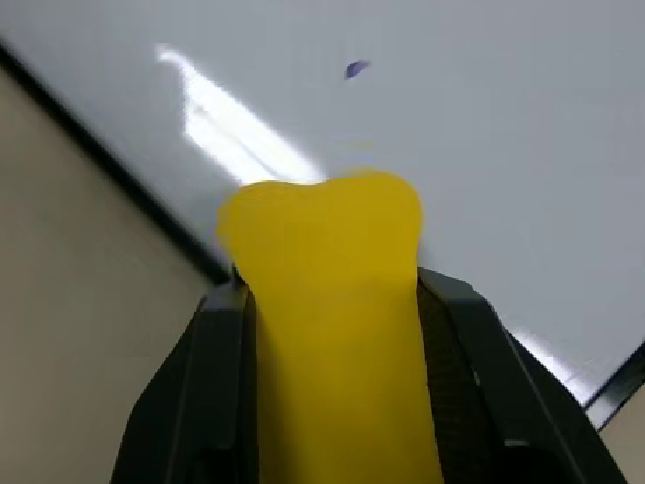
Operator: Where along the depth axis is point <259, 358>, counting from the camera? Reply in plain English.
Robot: Estimated at 85 mm.
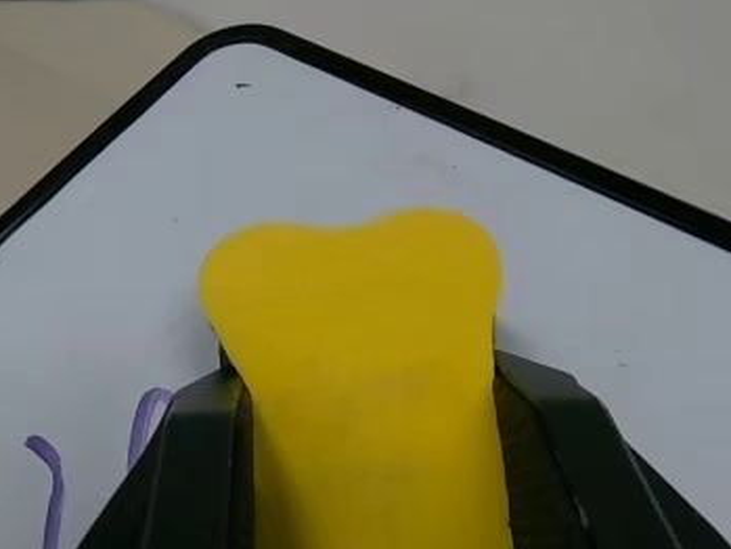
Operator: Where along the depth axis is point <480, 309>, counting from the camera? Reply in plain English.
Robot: Estimated at 99 mm.
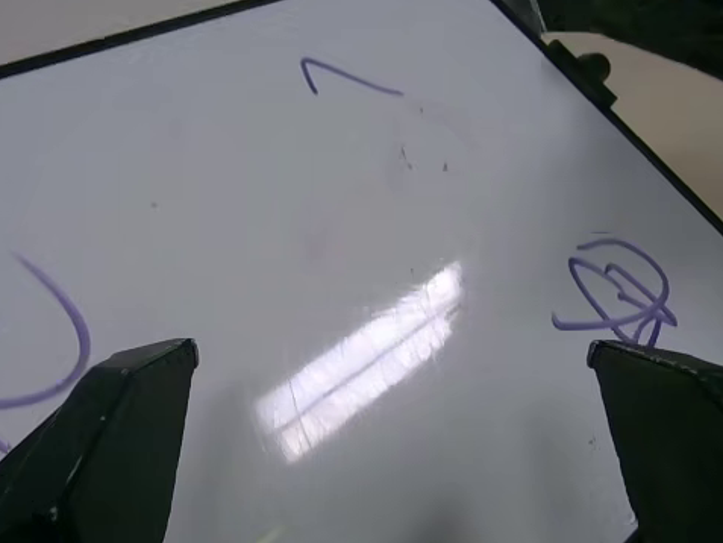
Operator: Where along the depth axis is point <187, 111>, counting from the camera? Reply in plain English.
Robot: Estimated at 178 mm.
